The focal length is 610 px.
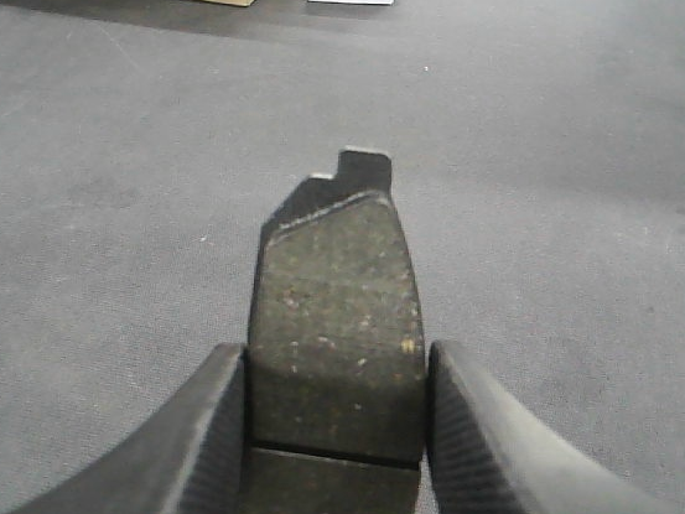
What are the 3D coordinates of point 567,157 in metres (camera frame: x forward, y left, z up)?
(0.651, -0.239, 0.106)

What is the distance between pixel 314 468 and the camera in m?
0.11

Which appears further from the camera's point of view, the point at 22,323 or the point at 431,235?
the point at 431,235

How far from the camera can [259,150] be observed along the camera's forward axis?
646 mm

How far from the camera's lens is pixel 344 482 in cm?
11.3

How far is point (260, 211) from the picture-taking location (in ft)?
1.86

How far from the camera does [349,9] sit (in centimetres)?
94.6

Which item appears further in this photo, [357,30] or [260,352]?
[357,30]

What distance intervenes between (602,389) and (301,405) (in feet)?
1.25

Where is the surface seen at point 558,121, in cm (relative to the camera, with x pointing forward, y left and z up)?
(70.8, -24.9, 15.7)

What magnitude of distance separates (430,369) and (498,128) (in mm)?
625

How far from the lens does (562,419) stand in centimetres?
41.6

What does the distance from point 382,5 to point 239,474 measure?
3.163ft

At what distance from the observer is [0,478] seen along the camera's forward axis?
0.38 meters

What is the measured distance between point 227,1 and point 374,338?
94.4 cm

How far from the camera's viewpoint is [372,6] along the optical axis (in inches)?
37.68

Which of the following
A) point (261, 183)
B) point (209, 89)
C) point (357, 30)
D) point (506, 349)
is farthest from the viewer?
point (357, 30)

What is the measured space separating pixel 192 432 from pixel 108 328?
40.9cm

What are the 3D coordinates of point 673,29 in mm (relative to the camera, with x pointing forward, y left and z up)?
(913, -493, 341)

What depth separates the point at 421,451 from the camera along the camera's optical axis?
4.46 inches

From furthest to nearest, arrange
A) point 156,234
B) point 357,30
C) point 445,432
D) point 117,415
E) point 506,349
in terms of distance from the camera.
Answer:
point 357,30 > point 156,234 > point 506,349 > point 117,415 > point 445,432

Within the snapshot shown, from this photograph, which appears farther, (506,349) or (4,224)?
(4,224)
